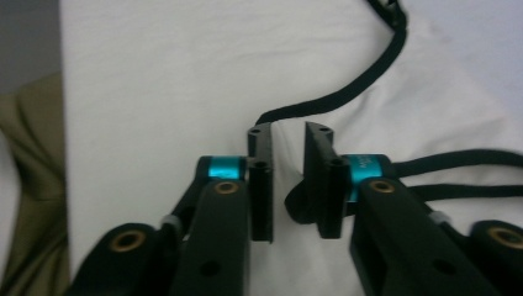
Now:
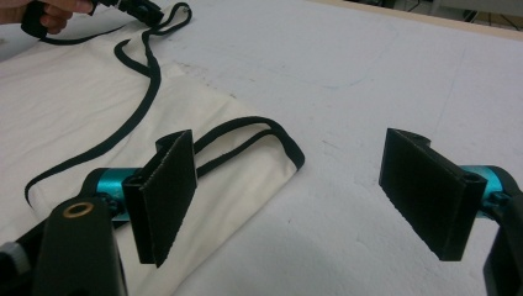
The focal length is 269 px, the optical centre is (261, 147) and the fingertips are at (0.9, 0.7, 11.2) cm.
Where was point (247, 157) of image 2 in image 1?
[497, 206]
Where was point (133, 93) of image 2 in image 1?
[359, 33]
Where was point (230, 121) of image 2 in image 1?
[506, 152]
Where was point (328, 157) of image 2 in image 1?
out of view
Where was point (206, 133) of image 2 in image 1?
[465, 150]
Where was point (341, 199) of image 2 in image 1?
out of view
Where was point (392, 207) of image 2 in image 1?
out of view
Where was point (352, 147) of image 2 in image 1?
out of view
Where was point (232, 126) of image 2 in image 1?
[501, 160]
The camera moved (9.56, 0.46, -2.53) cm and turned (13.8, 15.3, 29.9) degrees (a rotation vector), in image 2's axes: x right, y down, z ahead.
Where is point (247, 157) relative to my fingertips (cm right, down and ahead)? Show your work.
In image 1: (497, 206)
Lens distortion: small
With the camera's turn undone = (497, 206) rotated by (-13.8, -15.3, -29.9) degrees = (411, 164)
Shift in x = 411 - 247 = 164 px
Pixels from centre = 411 - 261 = 150 px
Depth = (focal length * move right - pixels from centre * move ahead) / shift = (269 * 9.56 - 150 * (-2.53)) / 164 = (2571.64 - (-379.5)) / 164 = 2951.14 / 164 = 18.0 cm
Right of the camera = (x - centre x) * depth / focal length = (247 - 261) * 18.0 / 269 = -0.9 cm
Down from the camera = (y - centre y) * depth / focal length = (157 - 147) * 18.0 / 269 = 0.7 cm
From the fingertips = (right, down, depth) - fingertips = (-0.9, 0.7, 18.0) - (0.9, 0.7, 11.2) = (-1.8, 0.0, 6.8) cm
Is that point where the fingertips would close? no
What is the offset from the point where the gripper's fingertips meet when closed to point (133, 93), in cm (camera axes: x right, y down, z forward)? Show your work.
In image 1: (359, 33)
Lens distortion: small
With the camera's turn undone = (359, 33) rotated by (-13.8, -15.3, -29.9) degrees = (236, 92)
Shift in x = 236 - 133 = 103 px
Pixels from centre = 236 - 261 = -25 px
Depth = (focal length * move right - pixels from centre * move ahead) / shift = (269 * 9.56 - (-25) * (-2.53)) / 103 = (2571.64 - 63.25) / 103 = 2508.39 / 103 = 24.4 cm
Right of the camera = (x - centre x) * depth / focal length = (133 - 261) * 24.4 / 269 = -11.6 cm
Down from the camera = (y - centre y) * depth / focal length = (93 - 147) * 24.4 / 269 = -4.9 cm
From the fingertips = (right, down, depth) - fingertips = (-11.6, -4.9, 24.4) - (0.9, 0.7, 11.2) = (-12.5, -5.6, 13.2) cm
Is that point where the fingertips would close? no
